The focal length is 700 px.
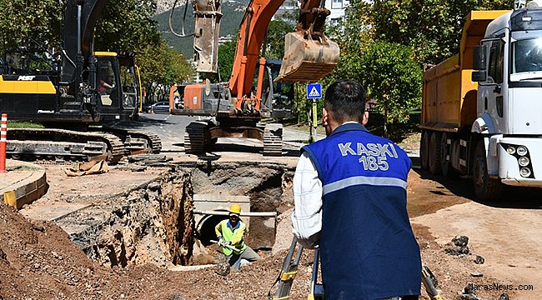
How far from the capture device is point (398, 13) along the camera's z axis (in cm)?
2995

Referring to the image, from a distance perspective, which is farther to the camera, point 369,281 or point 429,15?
point 429,15

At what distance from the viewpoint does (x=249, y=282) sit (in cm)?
737

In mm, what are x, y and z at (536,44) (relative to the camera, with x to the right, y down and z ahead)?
(4065, -1615, 10734)

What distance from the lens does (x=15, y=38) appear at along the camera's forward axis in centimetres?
2791

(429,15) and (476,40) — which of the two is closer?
(476,40)

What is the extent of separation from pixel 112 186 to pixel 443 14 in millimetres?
20546

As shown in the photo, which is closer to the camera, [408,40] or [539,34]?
[539,34]

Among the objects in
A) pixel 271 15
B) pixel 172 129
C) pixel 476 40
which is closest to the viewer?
pixel 476 40

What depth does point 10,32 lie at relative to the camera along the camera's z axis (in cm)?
2828

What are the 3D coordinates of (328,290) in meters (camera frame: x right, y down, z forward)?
(0.26, 0.65, 3.24)

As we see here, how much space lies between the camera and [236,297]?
22.5ft

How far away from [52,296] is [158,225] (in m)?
6.19

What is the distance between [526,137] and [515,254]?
2859 millimetres

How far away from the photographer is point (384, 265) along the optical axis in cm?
316

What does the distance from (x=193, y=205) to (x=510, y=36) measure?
27.5ft

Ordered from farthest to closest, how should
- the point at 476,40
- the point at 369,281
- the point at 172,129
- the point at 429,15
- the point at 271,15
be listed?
the point at 172,129 → the point at 429,15 → the point at 271,15 → the point at 476,40 → the point at 369,281

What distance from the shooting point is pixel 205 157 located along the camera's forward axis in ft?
57.8

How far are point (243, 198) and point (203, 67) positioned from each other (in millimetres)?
3806

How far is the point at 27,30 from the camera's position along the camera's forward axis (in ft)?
90.7

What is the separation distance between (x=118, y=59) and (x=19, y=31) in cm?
1272

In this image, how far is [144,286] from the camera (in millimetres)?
7320

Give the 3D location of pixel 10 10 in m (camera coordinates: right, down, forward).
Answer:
(-10.36, -5.55, 27.89)
